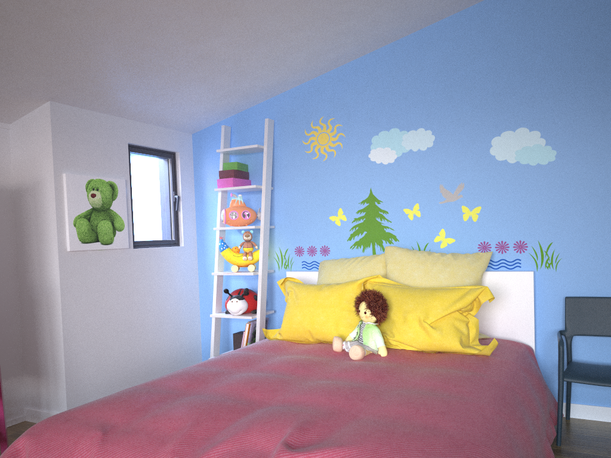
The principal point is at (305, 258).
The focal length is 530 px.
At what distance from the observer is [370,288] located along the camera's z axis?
109 inches

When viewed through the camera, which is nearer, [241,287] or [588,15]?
[588,15]

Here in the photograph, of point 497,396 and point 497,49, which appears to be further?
point 497,49

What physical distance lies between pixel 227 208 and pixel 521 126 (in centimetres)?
190

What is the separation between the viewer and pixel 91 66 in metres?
2.67

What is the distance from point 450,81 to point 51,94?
2.24m

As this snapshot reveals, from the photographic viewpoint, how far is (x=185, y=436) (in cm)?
161

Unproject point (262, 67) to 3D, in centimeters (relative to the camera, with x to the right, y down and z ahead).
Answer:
(-25, -114, 315)

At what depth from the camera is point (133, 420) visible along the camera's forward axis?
1791 mm

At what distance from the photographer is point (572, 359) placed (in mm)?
2881

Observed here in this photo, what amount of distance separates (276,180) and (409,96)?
1052mm

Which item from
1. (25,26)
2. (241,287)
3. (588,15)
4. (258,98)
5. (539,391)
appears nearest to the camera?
(25,26)

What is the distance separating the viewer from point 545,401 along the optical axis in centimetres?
246

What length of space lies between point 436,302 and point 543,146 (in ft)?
3.67

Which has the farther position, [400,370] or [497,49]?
[497,49]

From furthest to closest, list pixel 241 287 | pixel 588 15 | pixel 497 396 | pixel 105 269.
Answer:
pixel 241 287 > pixel 105 269 > pixel 588 15 > pixel 497 396

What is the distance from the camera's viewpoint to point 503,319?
9.69ft

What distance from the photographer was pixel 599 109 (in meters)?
2.76

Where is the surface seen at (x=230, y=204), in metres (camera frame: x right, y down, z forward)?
(-0.51, -0.36, 3.60)

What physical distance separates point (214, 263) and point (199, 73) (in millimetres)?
1450

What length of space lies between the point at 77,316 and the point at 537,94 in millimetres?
2879

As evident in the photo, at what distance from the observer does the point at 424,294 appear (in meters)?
2.59

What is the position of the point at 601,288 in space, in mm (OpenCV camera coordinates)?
(1566, 164, 2798)
